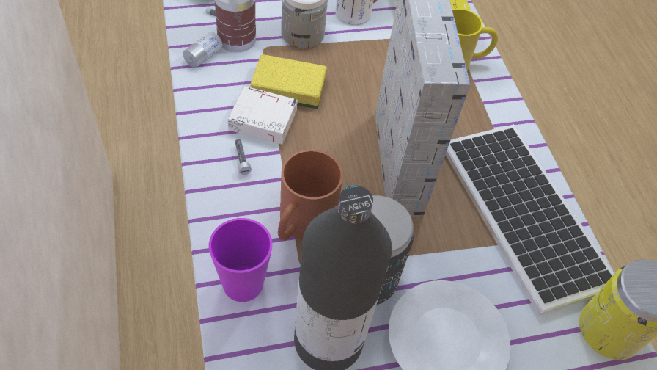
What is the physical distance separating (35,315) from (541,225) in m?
0.734

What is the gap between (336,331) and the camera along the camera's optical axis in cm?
69.7

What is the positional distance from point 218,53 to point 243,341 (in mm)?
518

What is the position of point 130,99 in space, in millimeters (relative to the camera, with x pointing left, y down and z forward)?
(642, -277, 2121)

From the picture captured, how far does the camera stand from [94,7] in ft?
7.755

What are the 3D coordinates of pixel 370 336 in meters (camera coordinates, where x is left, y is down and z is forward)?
(-0.054, 0.193, 0.831)

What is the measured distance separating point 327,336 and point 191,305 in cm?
108.1

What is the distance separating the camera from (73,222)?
1286 mm

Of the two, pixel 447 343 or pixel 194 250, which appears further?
pixel 194 250

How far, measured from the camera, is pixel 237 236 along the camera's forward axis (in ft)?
2.698

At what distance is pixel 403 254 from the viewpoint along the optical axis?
0.768 m

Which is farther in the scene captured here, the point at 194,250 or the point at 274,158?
the point at 274,158

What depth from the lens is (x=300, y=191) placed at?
941 millimetres

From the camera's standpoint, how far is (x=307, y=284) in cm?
65.2

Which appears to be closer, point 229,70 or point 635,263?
point 635,263

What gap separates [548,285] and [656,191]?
140.7cm

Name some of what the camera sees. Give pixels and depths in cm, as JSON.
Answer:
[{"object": "cup", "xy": [241, 253], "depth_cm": 85.0}, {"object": "mug", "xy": [307, 181], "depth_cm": 92.6}, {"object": "sponge", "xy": [290, 79], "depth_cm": 104.4}, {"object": "bolt", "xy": [243, 164], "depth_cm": 95.2}]

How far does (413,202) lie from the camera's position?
911 mm
